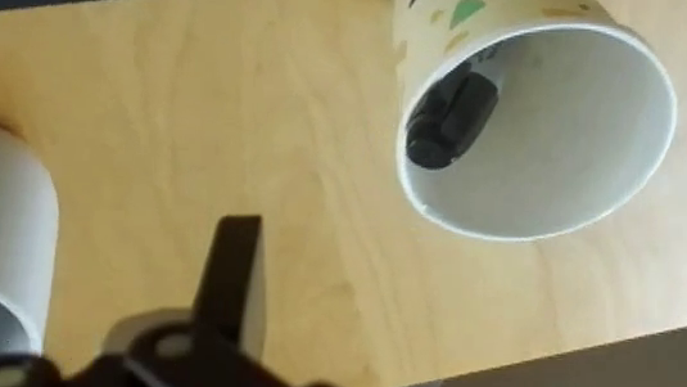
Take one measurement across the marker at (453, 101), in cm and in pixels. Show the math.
True size ≈ 1.9 cm
Opposite edges: (431, 88), (487, 122)
Size in pixels = sqrt((487 - 431)^2 + (122 - 88)^2) = 66 px
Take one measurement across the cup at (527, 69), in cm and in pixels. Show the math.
True size ≈ 7.9 cm
Opposite edges: (398, 72), (663, 66)
Size in pixels = sqrt((663 - 398)^2 + (72 - 66)^2) = 265 px
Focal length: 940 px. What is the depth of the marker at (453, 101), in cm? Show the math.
Distance from the camera = focal length * true size / size in pixels = 940 * 1.9 / 66 = 27.1 cm
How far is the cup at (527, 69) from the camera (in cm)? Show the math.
Distance from the camera = focal length * true size / size in pixels = 940 * 7.9 / 265 = 28.0 cm
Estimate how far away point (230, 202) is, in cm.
43.6
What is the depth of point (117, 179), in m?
0.420
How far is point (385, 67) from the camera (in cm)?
39.9
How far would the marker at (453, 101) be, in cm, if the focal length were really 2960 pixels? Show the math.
Distance from the camera = focal length * true size / size in pixels = 2960 * 1.9 / 66 = 85.2 cm
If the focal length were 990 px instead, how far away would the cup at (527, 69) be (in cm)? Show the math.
Distance from the camera = focal length * true size / size in pixels = 990 * 7.9 / 265 = 29.5 cm
